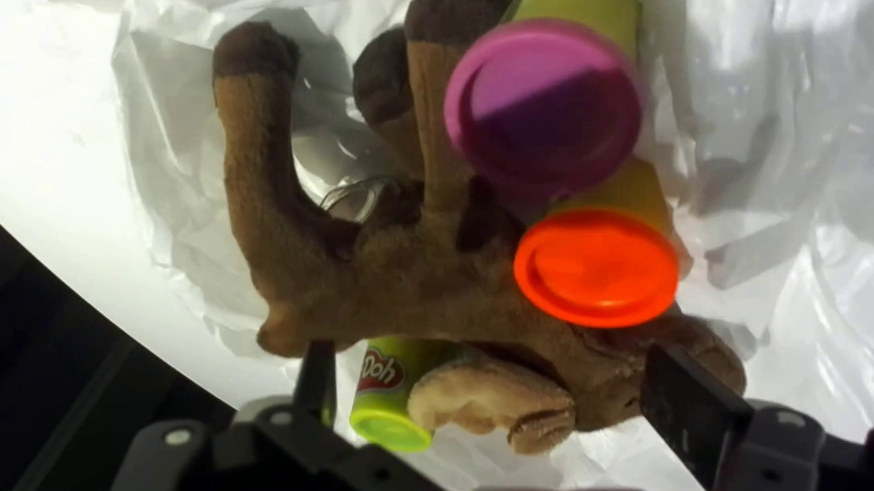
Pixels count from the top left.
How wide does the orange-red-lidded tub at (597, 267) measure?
Maybe 4.8 cm.
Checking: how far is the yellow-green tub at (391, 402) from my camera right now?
Around 23.9 cm.
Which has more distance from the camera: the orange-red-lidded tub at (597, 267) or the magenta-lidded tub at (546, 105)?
The orange-red-lidded tub sits farther back.
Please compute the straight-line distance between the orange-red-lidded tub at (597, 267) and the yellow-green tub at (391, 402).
The distance is about 10.0 cm.
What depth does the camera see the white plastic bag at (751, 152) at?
16.2 cm.
